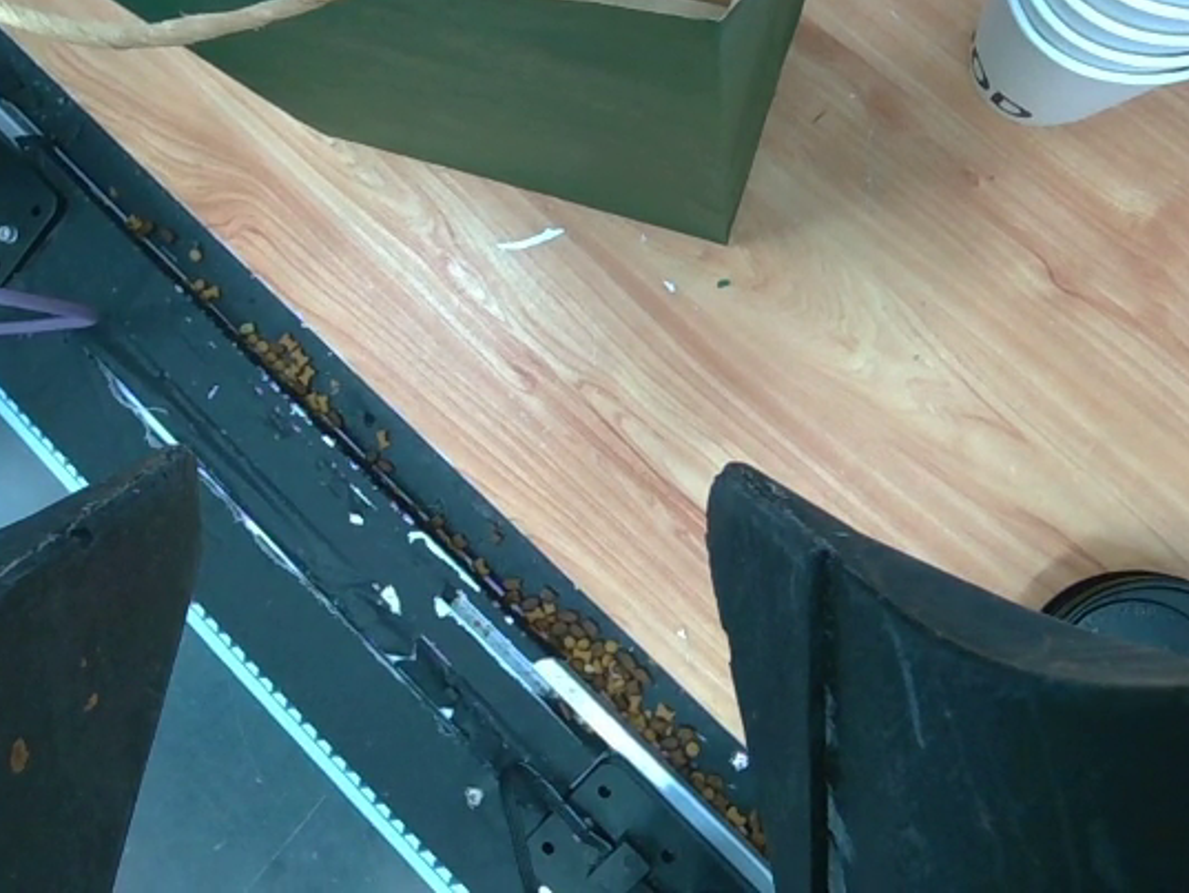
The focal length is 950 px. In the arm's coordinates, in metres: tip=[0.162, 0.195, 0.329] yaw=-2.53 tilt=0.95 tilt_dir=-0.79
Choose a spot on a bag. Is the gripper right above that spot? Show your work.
Bag: pixel (559, 60)
Where the gripper would land: (631, 426)
Gap right in the image ≈ 0.003 m
Gap up in the image ≈ 0.098 m
Image right, in the arm's axes = (cos(yaw), sin(yaw)) = (cos(-2.53), sin(-2.53)) = (-0.819, -0.574)
Image up, in the arm's axes = (-sin(yaw), cos(yaw)) = (0.574, -0.819)
Move = gap right × image right + gap up × image up = 0.003 × (-0.819, -0.574) + 0.098 × (0.574, -0.819) = (0.054, -0.082) m
Goal = tip + move = (0.162, 0.195) + (0.054, -0.082) = (0.216, 0.113) m
Distance to move = √(0.054² + (-0.082)²) = 0.098 m
Lined up (within 0.02 m)? 0.098 ≥ 0.02, so no
